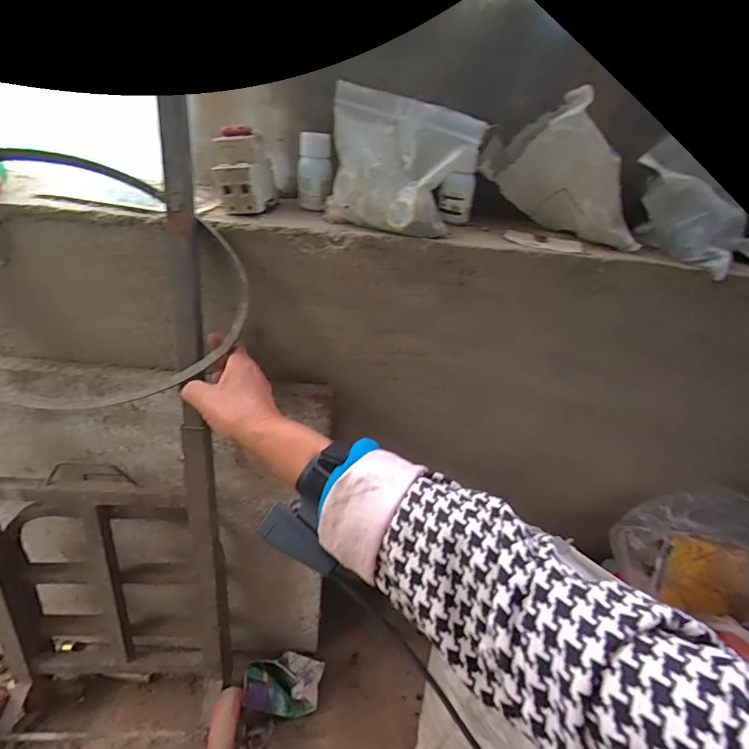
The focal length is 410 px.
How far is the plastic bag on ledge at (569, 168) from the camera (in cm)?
44.2
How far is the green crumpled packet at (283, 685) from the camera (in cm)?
64.0
